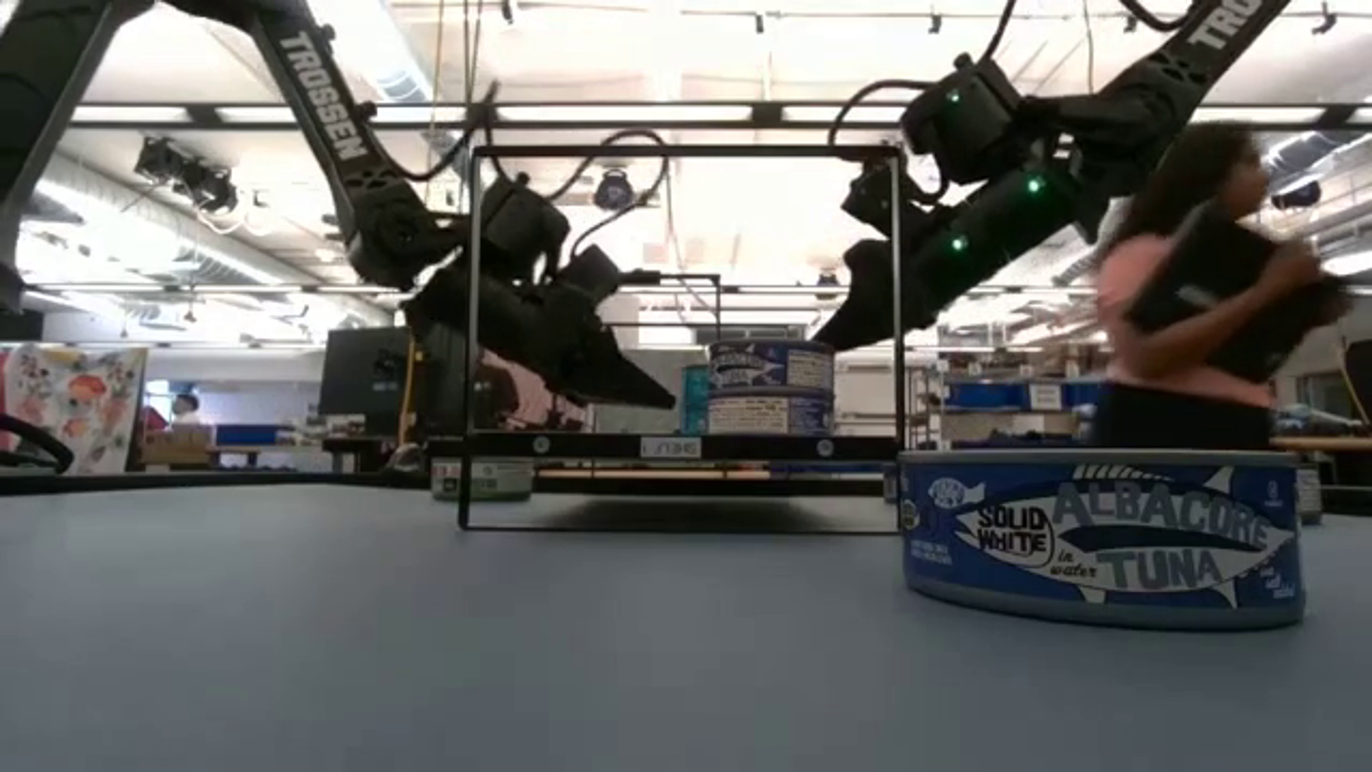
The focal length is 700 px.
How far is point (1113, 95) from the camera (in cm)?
43.3
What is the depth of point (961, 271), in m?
0.481
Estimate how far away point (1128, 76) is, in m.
0.439
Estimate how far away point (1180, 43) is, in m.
0.439
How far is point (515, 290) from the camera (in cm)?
54.3
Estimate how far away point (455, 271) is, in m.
0.542
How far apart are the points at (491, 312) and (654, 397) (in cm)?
14.0
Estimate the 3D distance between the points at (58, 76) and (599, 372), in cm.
37.4
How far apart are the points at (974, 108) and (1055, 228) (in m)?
0.098
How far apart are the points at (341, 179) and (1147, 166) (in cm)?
53.7
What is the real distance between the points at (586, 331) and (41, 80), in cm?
35.4
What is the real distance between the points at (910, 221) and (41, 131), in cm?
54.5
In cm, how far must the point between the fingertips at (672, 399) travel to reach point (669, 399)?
0.5
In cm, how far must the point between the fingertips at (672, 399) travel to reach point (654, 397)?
1.5
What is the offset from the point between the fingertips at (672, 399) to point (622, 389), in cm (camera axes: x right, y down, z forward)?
-3.7, -0.8, -1.4
